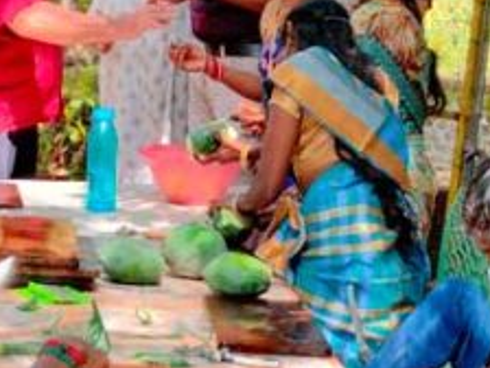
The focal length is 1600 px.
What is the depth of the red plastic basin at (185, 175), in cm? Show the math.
Edges: (143, 157), (239, 177)
Real size ≈ 31.5 cm
Apparent size = √((239 - 143)² + (177 - 157)²) = 98 px
Distance = focal length × real size / apparent size = 1600 × 31.5 / 98 = 514.3 cm
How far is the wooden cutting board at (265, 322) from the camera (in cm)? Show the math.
Edges: (205, 299), (325, 357)
Real size ≈ 31.2 cm
Apparent size = √((325 - 205)² + (357 - 299)²) = 133 px
Distance = focal length × real size / apparent size = 1600 × 31.2 / 133 = 375.3 cm
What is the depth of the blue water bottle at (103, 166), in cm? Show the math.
Edges: (102, 104), (101, 214)
Real size ≈ 33.5 cm
Apparent size = √((102 - 101)² + (214 - 104)²) = 110 px
Distance = focal length × real size / apparent size = 1600 × 33.5 / 110 = 487.3 cm
